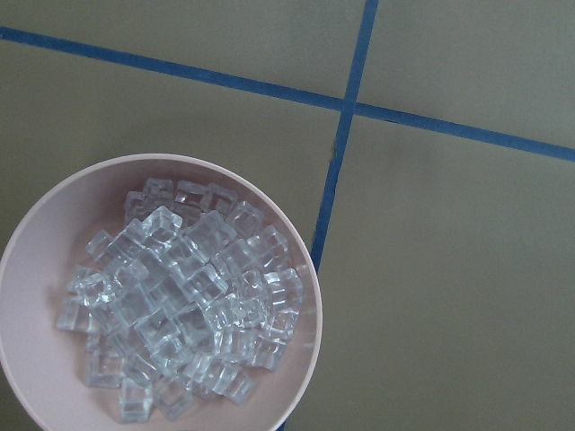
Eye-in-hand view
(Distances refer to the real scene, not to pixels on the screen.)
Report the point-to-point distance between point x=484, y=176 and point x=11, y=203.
15.5 inches

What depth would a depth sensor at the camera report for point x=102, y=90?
13.3 inches

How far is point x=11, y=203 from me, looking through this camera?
13.5 inches

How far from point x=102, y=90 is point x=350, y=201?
8.8 inches

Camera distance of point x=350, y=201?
13.6 inches

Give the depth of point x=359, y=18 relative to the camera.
13.3 inches

